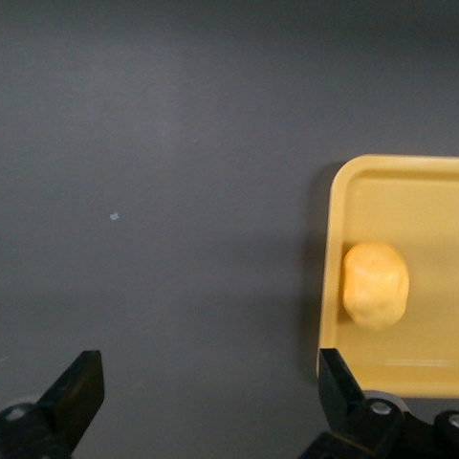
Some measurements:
Prompt: Tell me the gap between the fingertips and the tray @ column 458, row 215.
Response: Something like 14.2 inches.

Prompt: What's the horizontal offset of the potato from the tool tip in this view?
Response: Around 5.9 inches right.

Prompt: How far must I push the gripper forward so the fingertips line up with the potato?
Response: Around 8.0 inches to go.

